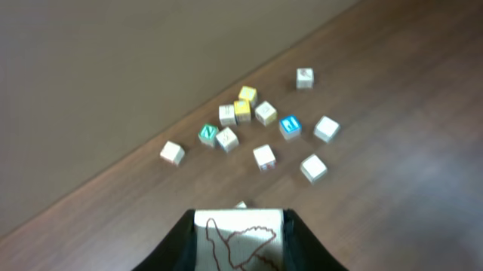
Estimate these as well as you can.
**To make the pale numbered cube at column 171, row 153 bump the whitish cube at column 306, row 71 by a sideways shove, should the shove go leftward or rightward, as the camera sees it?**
rightward

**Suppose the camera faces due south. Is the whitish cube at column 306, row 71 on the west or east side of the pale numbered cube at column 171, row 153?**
west

